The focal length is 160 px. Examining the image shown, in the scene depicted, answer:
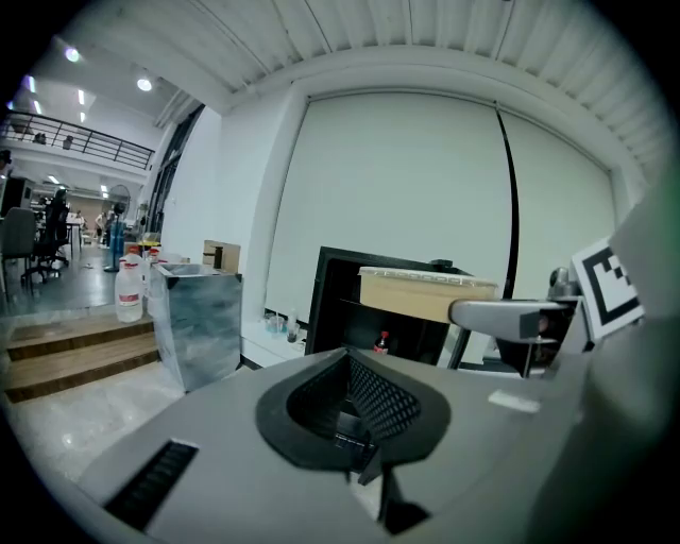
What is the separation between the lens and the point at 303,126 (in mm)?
1115

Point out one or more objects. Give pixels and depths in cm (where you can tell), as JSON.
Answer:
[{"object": "metal-clad box", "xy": [198, 323], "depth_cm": 74.0}, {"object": "container", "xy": [426, 292]}, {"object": "fridge", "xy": [368, 311], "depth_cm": 73.5}]

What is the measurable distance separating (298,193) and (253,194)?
1.087ft

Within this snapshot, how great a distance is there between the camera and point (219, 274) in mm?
878

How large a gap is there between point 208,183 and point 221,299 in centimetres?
125.5

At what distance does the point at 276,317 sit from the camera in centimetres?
105.0

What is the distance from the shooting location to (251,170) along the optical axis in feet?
3.400

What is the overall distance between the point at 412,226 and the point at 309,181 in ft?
2.646

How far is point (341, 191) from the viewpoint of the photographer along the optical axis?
3.375 ft

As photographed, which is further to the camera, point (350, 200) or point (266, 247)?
point (266, 247)

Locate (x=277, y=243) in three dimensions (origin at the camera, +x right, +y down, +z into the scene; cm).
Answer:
(-49.2, -21.1, 119.4)

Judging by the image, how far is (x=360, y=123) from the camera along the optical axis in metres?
0.968

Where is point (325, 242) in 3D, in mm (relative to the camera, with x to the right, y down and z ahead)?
(-104, -190, 1071)

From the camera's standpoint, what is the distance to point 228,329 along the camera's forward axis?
0.970 meters

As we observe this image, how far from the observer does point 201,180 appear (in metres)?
1.284

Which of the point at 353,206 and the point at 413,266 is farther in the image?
the point at 353,206

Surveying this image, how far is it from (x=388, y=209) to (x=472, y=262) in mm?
604
